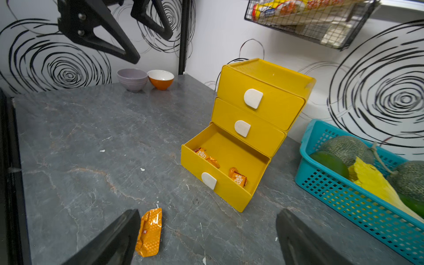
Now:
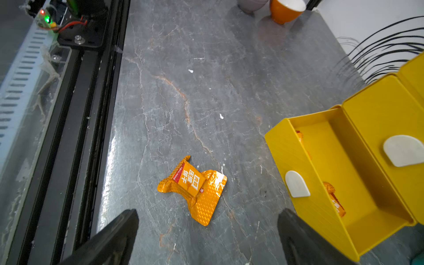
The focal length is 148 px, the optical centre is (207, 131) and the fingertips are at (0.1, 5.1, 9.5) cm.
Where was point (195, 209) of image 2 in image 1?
[144, 248]
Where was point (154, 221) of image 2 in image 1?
out of view
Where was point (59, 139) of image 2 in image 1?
out of view
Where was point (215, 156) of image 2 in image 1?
[148, 200]
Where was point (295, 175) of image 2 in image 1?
[205, 174]
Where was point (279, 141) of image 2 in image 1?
[189, 161]
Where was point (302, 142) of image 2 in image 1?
[204, 153]
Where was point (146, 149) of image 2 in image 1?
[78, 236]
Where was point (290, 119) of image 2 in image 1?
[185, 144]
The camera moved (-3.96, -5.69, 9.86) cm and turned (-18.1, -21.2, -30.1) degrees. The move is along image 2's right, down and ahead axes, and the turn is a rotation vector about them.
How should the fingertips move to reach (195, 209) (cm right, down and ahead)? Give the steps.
Same point in image 1: (144, 248)
Lens distortion: small
Without the rotation = (144, 248) rotated by (18.1, 21.2, 30.1) degrees = (177, 156)
Parallax in y = 156 - 209 = -53 px
Pixels from centre = 156 - 131 = 25 px
Depth = (focal length * move down - pixels from centre * move ahead) / parallax = (148 * (-5.69) - 25 * 9.86) / (-53) = (-842.12 - 246.5) / (-53) = -1088.62 / (-53) = 20.5 cm
Right of the camera ~ -1.6 cm
Down from the camera ~ 10.0 cm
From the fingertips = (right, down, depth) - fingertips = (-1.6, 10.0, 20.5) - (0.1, 5.1, 9.5) = (-1.7, 4.9, 11.0) cm
Is that point where the fingertips would close? no
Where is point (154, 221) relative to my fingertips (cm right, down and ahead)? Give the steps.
Same point in image 1: out of view, so can't triangulate
Depth by eye ~ 19.7 cm
Right of the camera ~ -7.1 cm
Down from the camera ~ 11.1 cm
From the fingertips = (right, down, depth) - fingertips = (-7.1, 11.1, 19.7) - (0.1, 5.1, 9.5) = (-7.2, 6.0, 10.2) cm
Is that point where the fingertips would close? no
